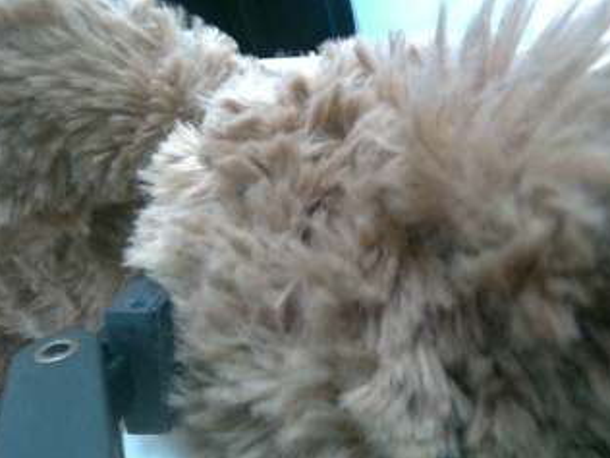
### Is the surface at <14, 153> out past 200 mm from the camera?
no

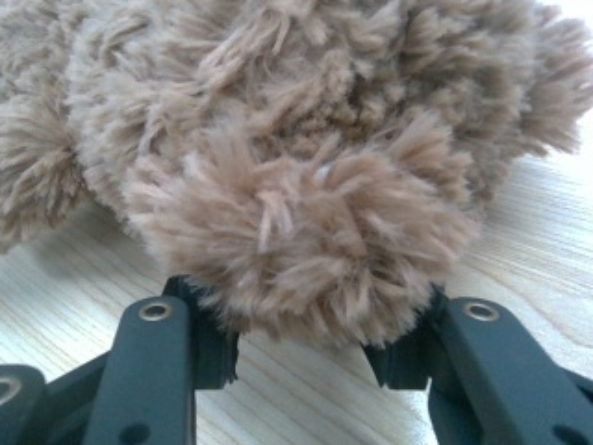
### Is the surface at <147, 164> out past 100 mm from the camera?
no

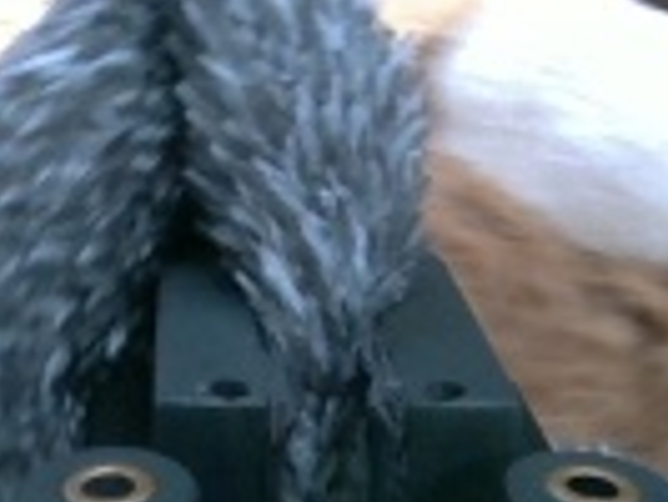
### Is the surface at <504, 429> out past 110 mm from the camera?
no

